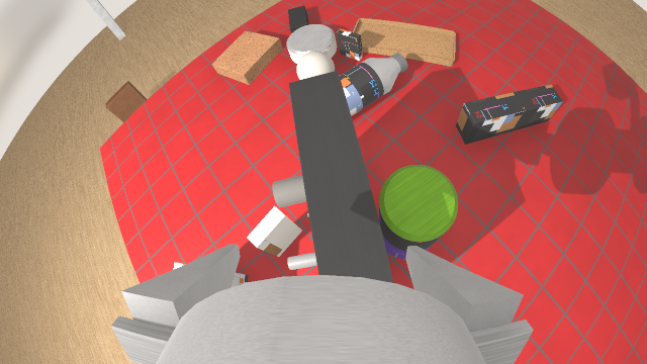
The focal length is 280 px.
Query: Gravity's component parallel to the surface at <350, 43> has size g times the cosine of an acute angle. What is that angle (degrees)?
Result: 0°
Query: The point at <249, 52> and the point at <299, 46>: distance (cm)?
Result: 10.0 cm
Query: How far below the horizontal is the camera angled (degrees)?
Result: 65°
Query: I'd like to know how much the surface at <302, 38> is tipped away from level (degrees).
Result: 0°
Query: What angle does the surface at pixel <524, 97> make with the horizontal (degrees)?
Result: 0°
